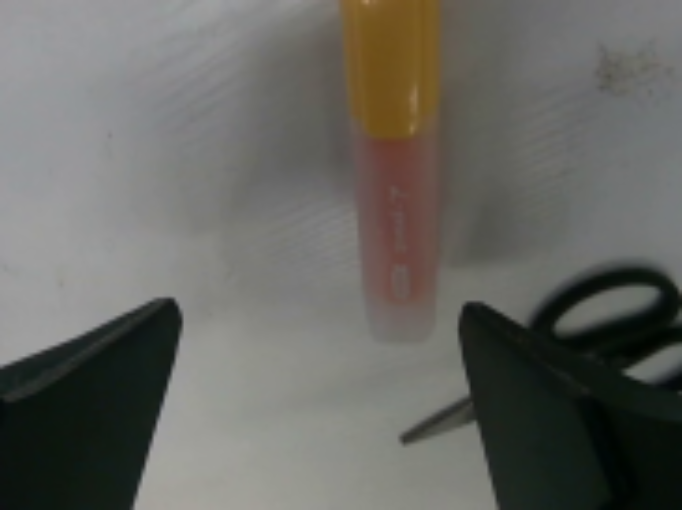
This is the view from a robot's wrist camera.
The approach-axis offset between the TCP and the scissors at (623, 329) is 0.6 cm.
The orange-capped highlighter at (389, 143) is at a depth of 13.1 cm.
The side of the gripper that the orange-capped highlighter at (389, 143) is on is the right.
